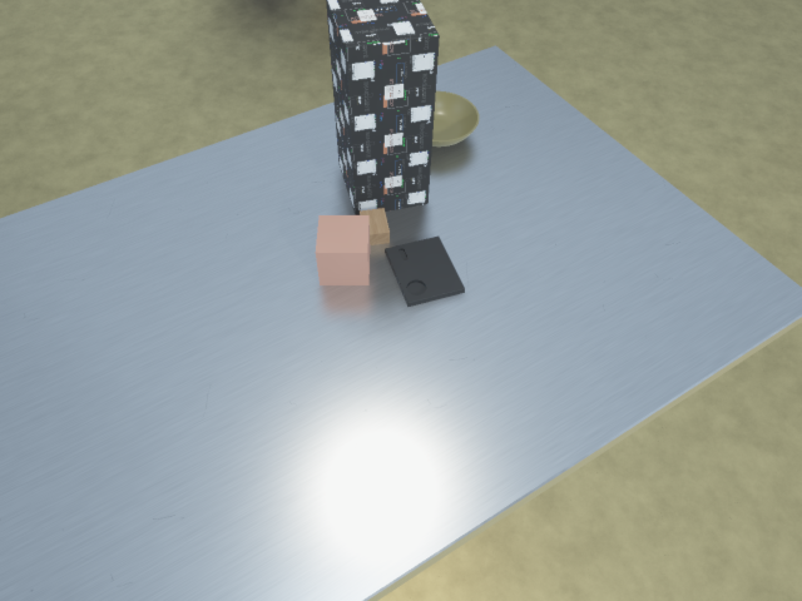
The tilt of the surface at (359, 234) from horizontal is 0 degrees.
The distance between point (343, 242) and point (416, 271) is 9.9 cm.
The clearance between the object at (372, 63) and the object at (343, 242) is 5.5 cm.
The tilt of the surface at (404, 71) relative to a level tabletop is 90 degrees.
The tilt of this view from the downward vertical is 37 degrees.
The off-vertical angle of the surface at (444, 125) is 89 degrees.
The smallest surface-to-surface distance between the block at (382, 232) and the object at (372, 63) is 0.9 cm.
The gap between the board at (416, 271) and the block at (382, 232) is 1.4 cm.
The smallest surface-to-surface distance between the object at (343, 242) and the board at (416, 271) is 1.9 cm.
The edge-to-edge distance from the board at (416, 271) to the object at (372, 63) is 6.5 cm.
